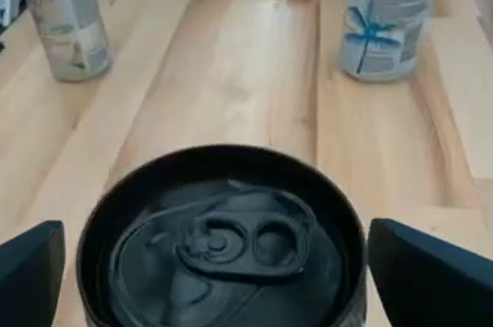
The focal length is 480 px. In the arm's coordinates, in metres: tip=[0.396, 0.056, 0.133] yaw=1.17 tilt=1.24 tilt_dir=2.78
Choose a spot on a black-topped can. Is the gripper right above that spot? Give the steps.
Black-topped can: pixel (222, 274)
Where the gripper would land: (223, 235)
Gap right in the picture ≈ -0.001 m
Gap up in the picture ≈ -0.018 m
Picture right, in the arm's axes = (cos(yaw), sin(yaw)) = (cos(1.17), sin(1.17)) = (0.390, 0.921)
Picture up, in the arm's axes = (-sin(yaw), cos(yaw)) = (-0.921, 0.390)
Move = gap right × picture right + gap up × picture up = -0.001 × (0.390, 0.921) + (-0.018) × (-0.921, 0.390) = (0.016, -0.008) m
Target = tip + move = (0.396, 0.056) + (0.016, -0.008) = (0.412, 0.048) m
Length of the move = √(0.016² + (-0.008)²) = 0.018 m
Lined up (within 0.02 m)? 0.018 < 0.02, so yes
